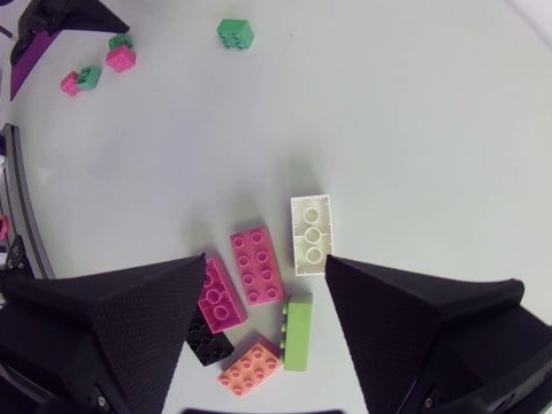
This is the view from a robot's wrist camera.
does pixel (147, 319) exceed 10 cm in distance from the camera No
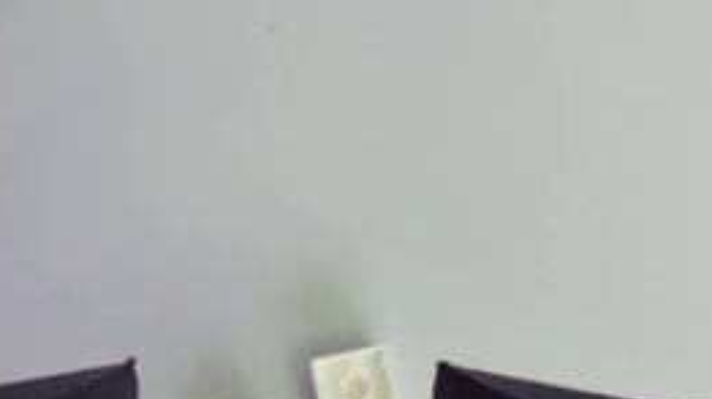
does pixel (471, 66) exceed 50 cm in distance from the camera No
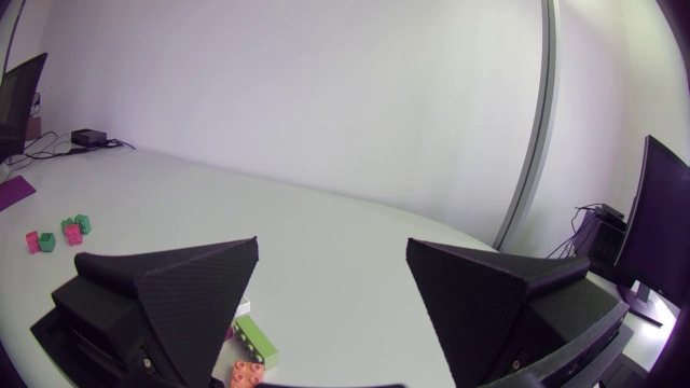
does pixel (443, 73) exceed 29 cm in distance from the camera Yes
